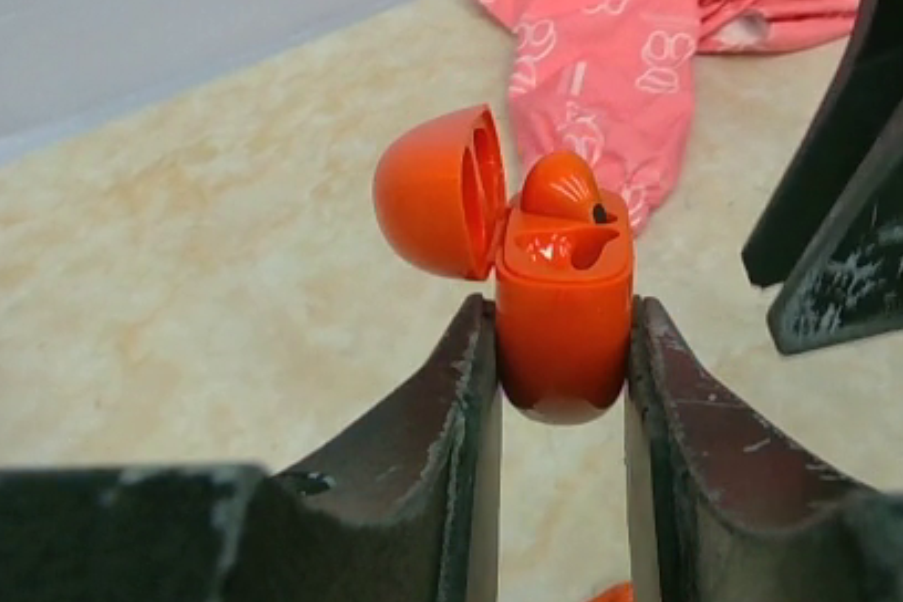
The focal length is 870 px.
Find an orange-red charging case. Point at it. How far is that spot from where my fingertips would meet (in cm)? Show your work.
Where the fingertips would meet: pixel (570, 321), depth ≈ 14.9 cm
Orange-red charging case: pixel (556, 242), depth ≈ 12.6 cm
Forward = object depth - fingertip depth = 12.6 - 14.9 = -2.3 cm
Right of the fingertips ≈ -0.2 cm
Down from the fingertips ≈ -1.4 cm
Straight-line distance = sqrt(forward^2 + right^2 + down^2) = sqrt((-2.3)^2 + (-0.2)^2 + (-1.4)^2) = 2.7 cm
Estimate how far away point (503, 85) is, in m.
0.65
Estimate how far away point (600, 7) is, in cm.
64.9
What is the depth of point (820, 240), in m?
0.20
